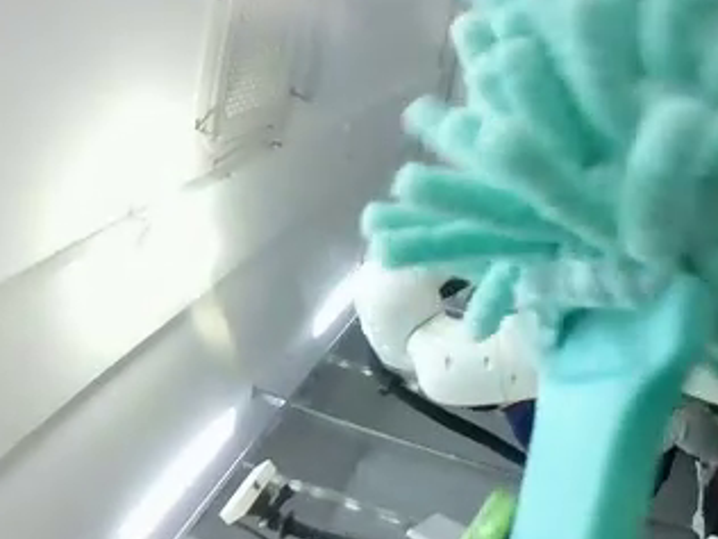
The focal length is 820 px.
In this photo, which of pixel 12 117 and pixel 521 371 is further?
pixel 12 117

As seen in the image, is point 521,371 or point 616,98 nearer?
point 616,98

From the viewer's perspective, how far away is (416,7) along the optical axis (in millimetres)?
4853

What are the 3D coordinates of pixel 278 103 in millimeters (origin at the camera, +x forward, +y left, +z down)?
(3544, 364, -725)

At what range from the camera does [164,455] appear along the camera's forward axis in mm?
3409

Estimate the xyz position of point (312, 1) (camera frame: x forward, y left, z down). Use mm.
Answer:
(3536, 232, -1194)

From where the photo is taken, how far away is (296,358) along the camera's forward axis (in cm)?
471.1

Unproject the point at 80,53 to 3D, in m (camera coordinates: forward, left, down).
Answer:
(2.218, 0.811, -0.617)

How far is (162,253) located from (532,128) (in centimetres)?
296.3

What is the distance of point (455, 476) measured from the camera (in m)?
4.095

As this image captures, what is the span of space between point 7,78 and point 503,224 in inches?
84.26

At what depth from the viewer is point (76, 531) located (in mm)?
2849

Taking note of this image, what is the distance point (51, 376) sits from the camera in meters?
2.468

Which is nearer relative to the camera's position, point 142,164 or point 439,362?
point 439,362

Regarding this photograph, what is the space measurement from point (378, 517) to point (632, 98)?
378.5cm

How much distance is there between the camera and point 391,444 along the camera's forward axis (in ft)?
13.895

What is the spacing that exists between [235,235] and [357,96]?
1.314 metres

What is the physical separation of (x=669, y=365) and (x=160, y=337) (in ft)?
10.333

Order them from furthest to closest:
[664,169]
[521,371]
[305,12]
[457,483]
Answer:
[457,483] → [305,12] → [521,371] → [664,169]

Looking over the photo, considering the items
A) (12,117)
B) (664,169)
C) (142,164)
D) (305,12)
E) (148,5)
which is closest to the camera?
(664,169)

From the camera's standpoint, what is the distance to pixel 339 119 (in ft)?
13.991

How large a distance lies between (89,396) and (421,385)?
2.027 meters

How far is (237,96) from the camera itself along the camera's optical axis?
3.161m
